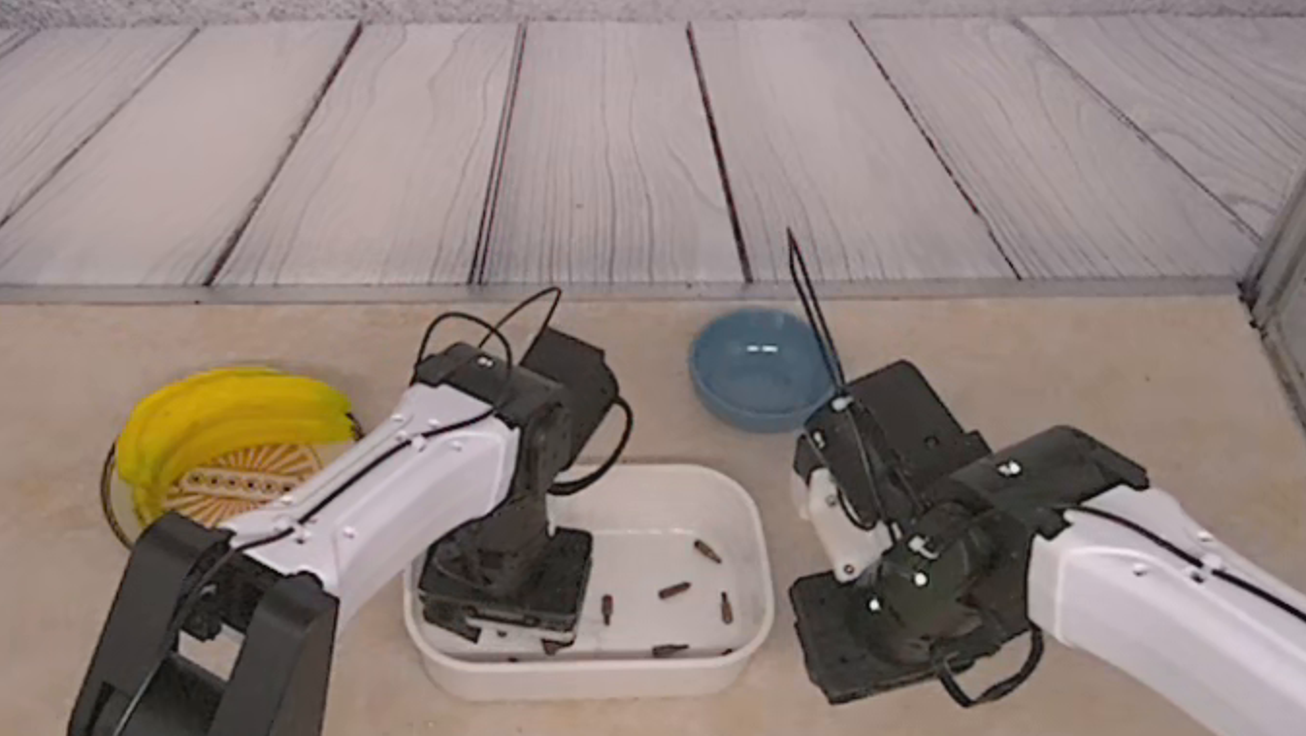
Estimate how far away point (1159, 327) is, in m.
1.22
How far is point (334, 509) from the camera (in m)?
0.66
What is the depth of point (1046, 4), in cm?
106.9
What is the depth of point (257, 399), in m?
1.08
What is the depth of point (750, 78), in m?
1.12
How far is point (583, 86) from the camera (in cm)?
112.2
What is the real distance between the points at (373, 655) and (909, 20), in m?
0.60
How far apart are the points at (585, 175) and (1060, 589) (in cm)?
66.4
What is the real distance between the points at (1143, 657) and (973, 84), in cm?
65.8
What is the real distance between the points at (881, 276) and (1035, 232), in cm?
13.0
